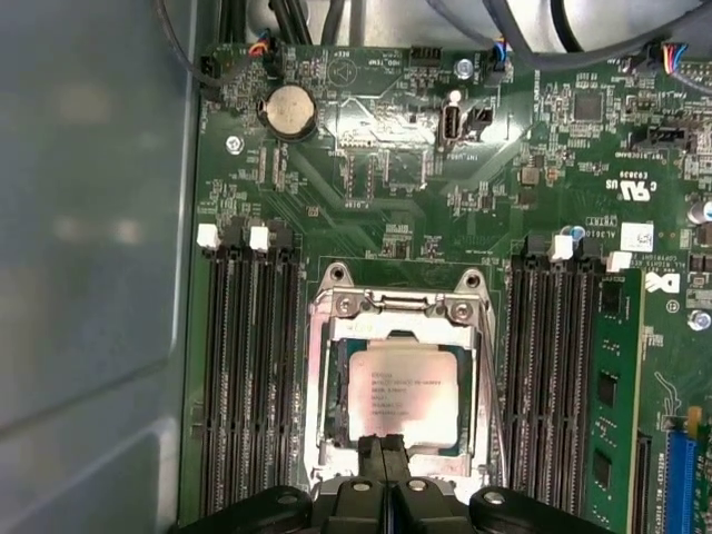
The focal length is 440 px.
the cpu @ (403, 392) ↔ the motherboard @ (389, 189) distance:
8.2 cm
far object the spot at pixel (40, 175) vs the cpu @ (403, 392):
The cpu @ (403, 392)
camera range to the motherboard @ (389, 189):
18.4 cm
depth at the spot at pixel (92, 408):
12.9 cm
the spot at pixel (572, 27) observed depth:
19.3 cm
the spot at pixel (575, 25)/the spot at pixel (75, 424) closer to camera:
The spot at pixel (75, 424)
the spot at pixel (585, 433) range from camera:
17.5 cm
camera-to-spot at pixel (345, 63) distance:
18.5 cm
